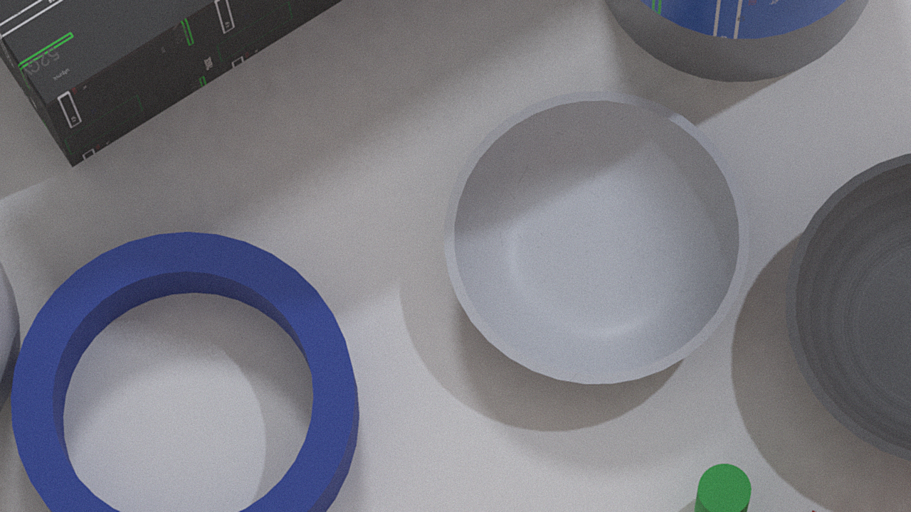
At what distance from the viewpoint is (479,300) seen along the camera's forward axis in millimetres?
1061

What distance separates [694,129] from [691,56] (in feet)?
0.085

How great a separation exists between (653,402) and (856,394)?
0.060 metres

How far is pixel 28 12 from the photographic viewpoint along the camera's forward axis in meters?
1.045

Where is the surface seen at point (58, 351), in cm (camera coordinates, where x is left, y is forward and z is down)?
(11.6, 105.3, 2.8)

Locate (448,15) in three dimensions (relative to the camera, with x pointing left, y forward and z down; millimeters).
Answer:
(2, 1104, -74)

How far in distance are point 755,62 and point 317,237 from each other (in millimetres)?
141

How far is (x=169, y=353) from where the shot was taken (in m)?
1.077

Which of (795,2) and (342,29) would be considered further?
(342,29)

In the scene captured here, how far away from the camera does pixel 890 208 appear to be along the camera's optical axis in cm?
106.8

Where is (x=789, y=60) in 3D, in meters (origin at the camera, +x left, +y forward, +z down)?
(-0.100, 1.083, -0.059)

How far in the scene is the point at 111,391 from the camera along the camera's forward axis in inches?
42.30

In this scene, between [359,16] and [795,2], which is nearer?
[795,2]

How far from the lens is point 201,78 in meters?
1.092

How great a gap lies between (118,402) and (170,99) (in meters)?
0.094

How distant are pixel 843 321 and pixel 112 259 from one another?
21.6 cm

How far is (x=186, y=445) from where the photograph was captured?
3.508ft

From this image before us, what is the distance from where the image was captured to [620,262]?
1.076 m

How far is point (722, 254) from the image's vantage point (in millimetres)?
1065

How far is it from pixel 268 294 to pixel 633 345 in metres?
0.108
